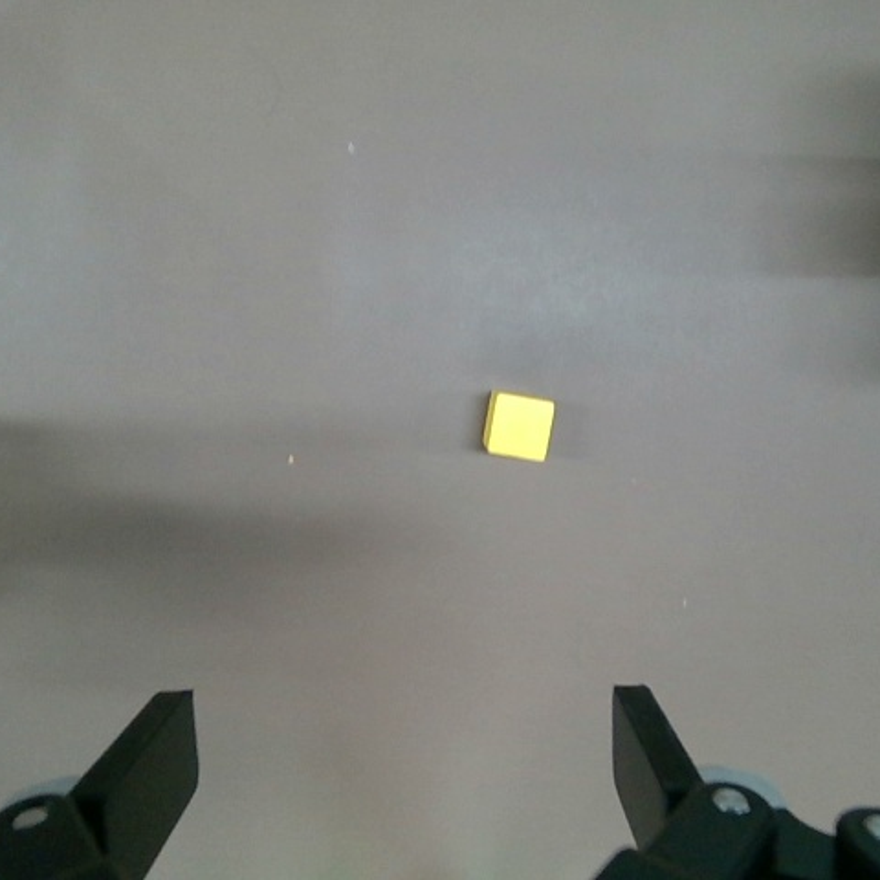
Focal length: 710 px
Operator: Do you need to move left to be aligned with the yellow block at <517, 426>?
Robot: no
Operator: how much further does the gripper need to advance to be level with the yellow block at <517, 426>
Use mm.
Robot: 433
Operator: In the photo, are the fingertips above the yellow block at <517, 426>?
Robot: no
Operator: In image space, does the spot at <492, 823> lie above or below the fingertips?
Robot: below
